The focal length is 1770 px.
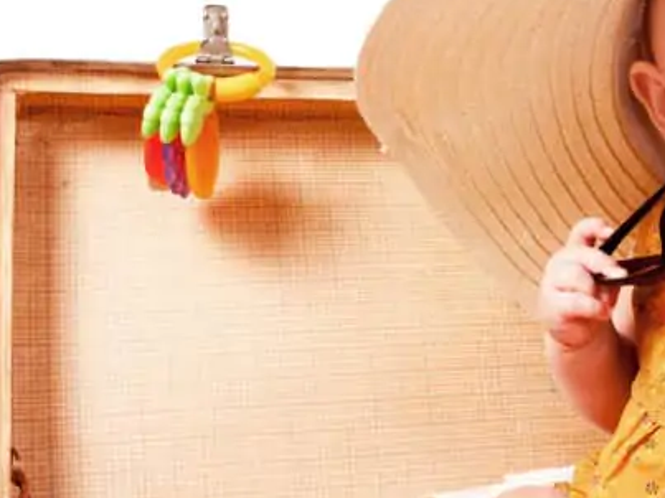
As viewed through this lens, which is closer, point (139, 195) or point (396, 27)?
point (396, 27)

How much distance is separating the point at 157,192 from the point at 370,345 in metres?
0.23

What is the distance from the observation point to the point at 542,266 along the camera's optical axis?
134 centimetres

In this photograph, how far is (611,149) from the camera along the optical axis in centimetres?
130

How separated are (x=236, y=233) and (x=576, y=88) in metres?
0.42

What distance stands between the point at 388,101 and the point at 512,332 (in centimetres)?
42

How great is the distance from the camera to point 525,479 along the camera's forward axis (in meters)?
1.45

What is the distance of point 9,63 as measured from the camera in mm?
1516

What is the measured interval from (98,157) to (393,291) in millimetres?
282

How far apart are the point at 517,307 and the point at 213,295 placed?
0.90ft

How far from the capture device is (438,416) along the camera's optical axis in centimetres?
157

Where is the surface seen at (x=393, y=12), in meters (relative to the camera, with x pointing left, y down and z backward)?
(-0.04, -0.16, -1.18)

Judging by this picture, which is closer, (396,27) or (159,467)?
(396,27)

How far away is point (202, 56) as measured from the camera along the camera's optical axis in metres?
1.51

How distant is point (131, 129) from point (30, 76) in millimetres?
105

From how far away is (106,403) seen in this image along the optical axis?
153cm

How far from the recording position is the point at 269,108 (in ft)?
5.17

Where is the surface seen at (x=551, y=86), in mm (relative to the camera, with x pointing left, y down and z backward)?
(-157, -117, -1268)

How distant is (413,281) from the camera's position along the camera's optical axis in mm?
1594

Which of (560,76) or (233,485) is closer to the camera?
(560,76)

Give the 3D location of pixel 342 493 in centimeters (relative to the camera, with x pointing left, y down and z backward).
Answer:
(-1, 21, -153)
